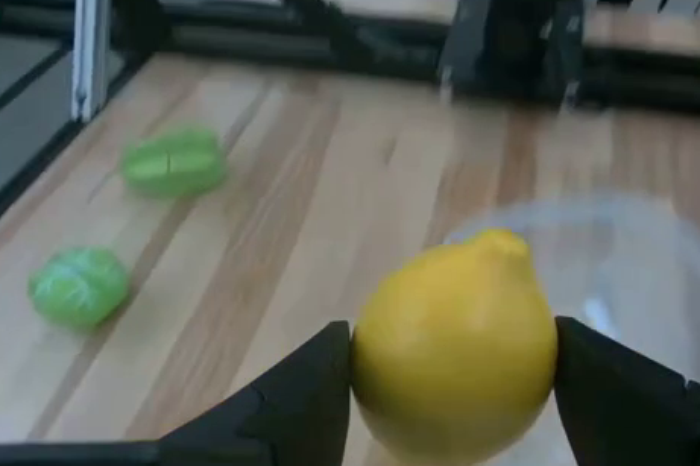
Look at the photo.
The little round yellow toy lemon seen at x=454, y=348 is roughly 1.6 inches across.
